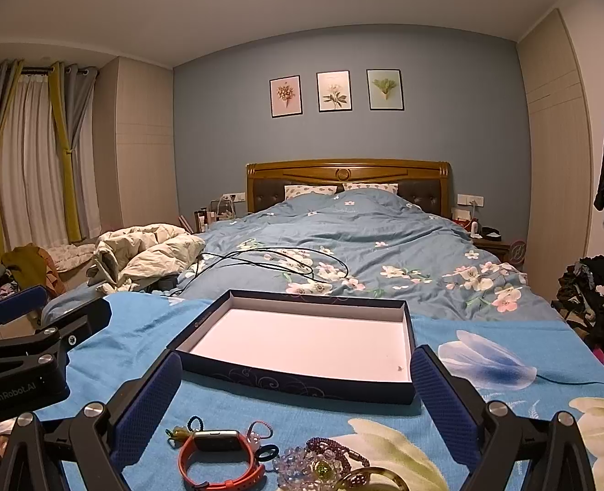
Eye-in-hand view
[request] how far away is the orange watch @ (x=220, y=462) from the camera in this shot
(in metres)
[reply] Roughly 0.18 m
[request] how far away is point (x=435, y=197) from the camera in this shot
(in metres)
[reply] Roughly 2.12 m
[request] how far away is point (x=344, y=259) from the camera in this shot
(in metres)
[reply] Roughly 1.08 m
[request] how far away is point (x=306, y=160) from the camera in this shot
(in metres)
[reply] Roughly 2.43 m
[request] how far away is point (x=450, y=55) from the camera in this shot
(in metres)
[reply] Roughly 1.84 m
